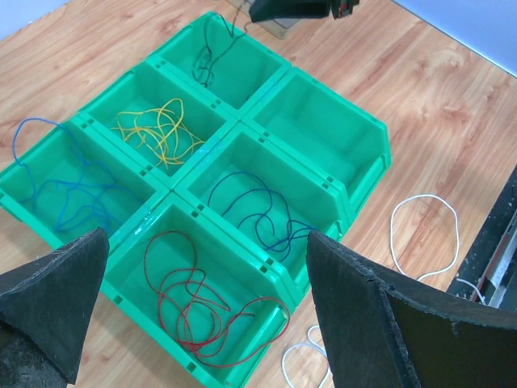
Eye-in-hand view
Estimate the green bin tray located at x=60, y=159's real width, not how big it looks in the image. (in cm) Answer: 11.9 cm wide.
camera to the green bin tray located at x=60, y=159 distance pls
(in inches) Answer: That's 17.5 in.
